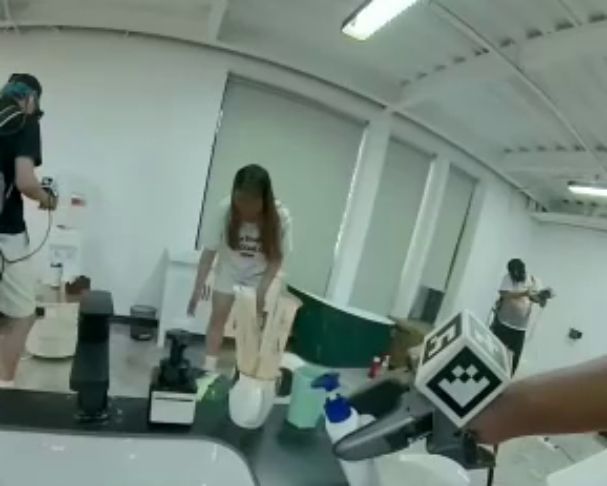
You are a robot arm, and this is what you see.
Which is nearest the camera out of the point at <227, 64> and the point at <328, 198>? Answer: The point at <227, 64>
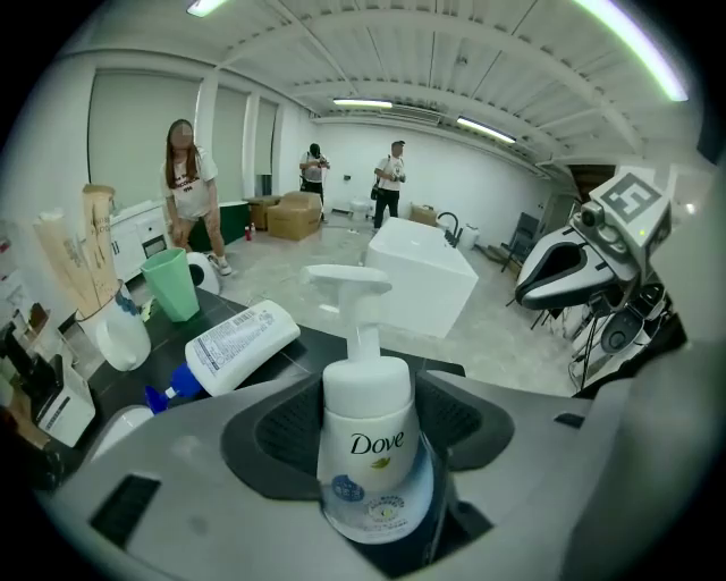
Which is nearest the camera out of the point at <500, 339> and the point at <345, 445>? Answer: The point at <345, 445>
